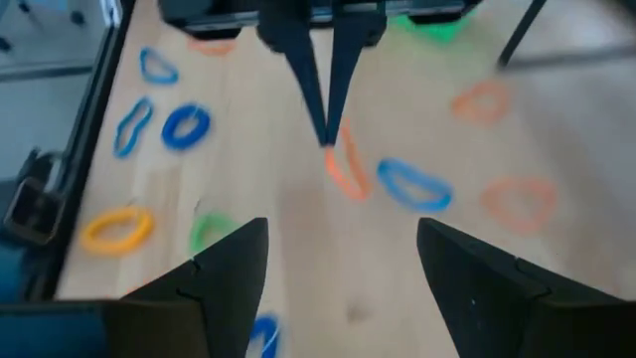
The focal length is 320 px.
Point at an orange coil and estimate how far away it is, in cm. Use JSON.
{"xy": [535, 187], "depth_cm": 31.7}
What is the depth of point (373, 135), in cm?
35.2
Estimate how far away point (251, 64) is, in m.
0.414
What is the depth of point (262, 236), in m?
0.094
